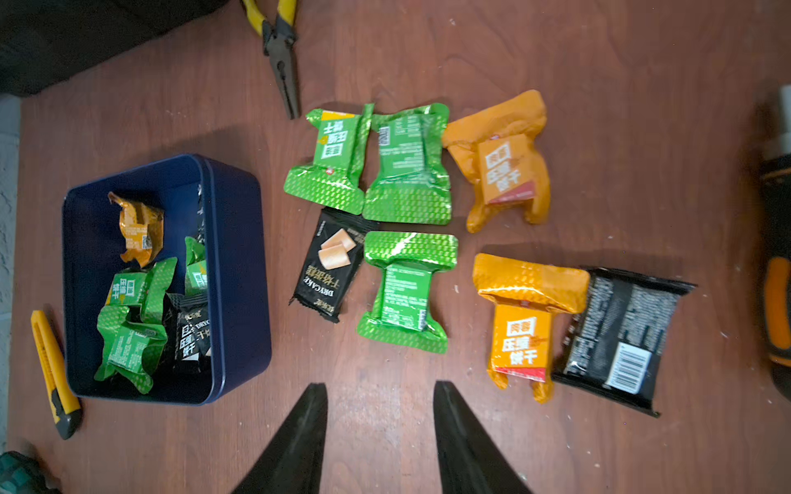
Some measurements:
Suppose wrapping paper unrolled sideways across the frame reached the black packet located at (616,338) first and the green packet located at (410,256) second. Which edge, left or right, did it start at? right
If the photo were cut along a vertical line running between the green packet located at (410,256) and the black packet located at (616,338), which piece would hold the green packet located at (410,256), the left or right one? left
